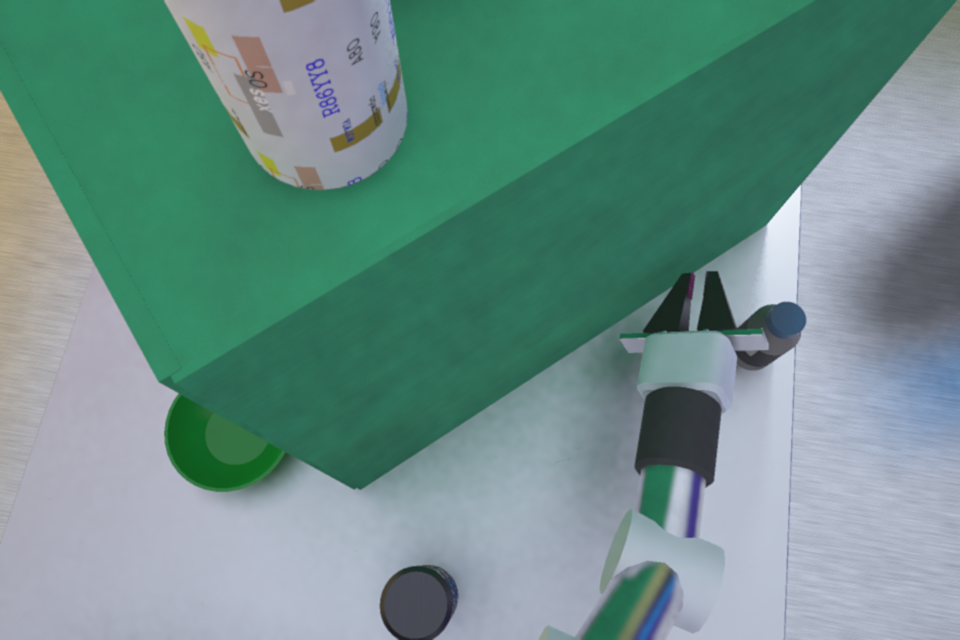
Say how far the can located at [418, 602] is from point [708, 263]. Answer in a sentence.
In the real scene, the can located at [418, 602] and point [708, 263] are separated by 438 millimetres, point to point.

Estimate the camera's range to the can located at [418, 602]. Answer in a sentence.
The camera is separated from the can located at [418, 602] by 546 millimetres.

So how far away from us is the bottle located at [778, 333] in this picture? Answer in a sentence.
Looking through the camera, the bottle located at [778, 333] is about 650 millimetres away.

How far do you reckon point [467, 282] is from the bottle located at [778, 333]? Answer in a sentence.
Point [467, 282] and the bottle located at [778, 333] sit about 379 millimetres from each other.

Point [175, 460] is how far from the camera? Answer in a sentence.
Judging by eye, point [175, 460] is 680 millimetres from the camera.

